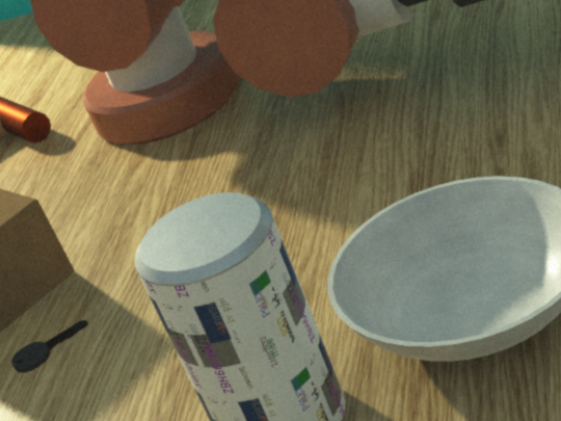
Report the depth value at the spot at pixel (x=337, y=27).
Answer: 75.9 centimeters.
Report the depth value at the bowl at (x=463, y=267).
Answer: 62.5 centimeters.
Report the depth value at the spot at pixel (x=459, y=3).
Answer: 74.2 centimeters.
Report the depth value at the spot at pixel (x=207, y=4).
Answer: 110.2 centimeters.
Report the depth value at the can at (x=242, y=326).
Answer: 50.2 centimeters.
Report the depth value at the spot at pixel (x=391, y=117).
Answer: 79.7 centimeters.
